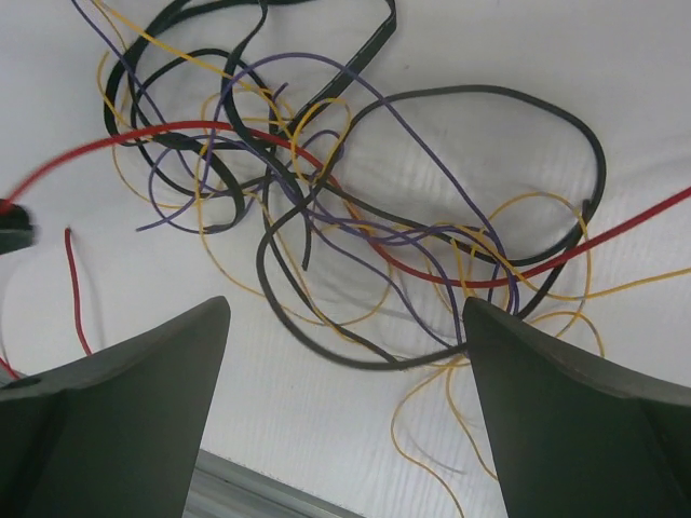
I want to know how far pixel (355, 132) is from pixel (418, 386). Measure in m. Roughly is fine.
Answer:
about 0.14 metres
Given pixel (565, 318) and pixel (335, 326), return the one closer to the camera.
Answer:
pixel (565, 318)
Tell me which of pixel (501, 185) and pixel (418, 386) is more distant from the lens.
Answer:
pixel (418, 386)
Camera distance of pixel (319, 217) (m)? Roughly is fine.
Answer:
about 0.23 metres
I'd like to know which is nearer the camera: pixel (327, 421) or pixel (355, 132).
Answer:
pixel (355, 132)
